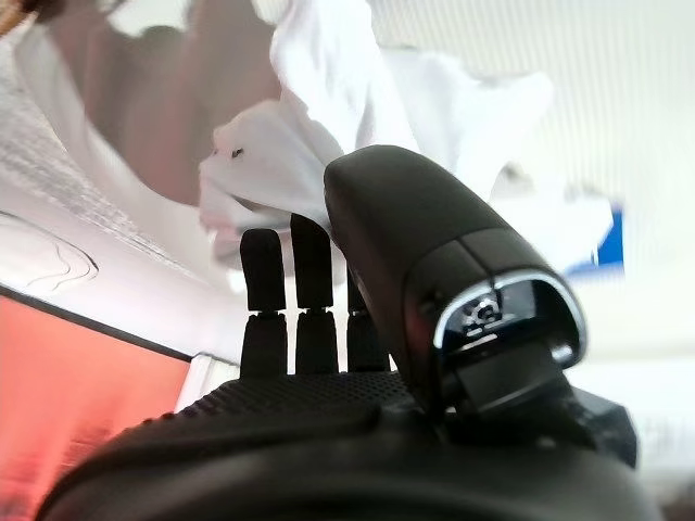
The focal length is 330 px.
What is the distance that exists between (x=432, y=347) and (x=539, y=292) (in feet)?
0.059

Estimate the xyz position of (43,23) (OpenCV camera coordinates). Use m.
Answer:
(-0.216, -0.169, 0.235)

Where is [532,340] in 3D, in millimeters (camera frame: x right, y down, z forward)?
(29, 13, 51)

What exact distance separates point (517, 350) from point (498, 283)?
11 mm

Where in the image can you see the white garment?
(327, 119)

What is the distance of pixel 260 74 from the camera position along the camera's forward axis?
0.642 feet

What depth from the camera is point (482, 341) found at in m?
0.051

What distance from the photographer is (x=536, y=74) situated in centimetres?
15.1

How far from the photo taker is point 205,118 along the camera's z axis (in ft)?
0.740

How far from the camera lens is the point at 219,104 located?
216mm

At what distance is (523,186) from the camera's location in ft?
0.605

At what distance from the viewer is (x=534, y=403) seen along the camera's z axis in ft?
0.154

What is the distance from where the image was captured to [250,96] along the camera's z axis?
0.206 meters
